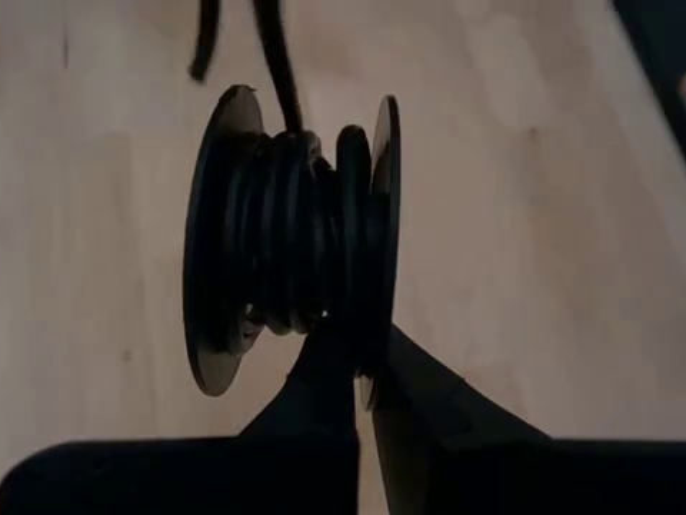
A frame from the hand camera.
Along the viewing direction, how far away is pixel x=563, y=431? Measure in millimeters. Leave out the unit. 275
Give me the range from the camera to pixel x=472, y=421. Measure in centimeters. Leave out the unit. 6.2
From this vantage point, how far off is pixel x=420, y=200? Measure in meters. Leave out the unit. 0.312
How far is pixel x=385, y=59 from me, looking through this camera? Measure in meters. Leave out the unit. 0.342
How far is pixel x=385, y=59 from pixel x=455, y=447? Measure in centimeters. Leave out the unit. 33.2
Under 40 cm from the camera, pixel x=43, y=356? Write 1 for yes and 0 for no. 1
